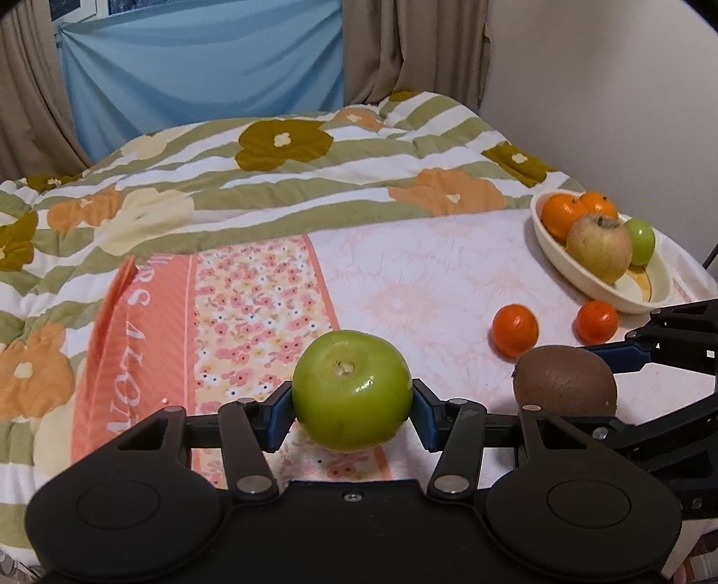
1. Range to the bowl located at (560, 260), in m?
0.266m
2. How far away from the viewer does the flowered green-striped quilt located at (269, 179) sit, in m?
0.715m
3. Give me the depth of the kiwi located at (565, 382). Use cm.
13.6cm
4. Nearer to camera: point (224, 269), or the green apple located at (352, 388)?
the green apple located at (352, 388)
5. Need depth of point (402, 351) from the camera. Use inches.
9.1in
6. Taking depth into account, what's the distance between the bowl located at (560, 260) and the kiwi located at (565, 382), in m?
0.179m
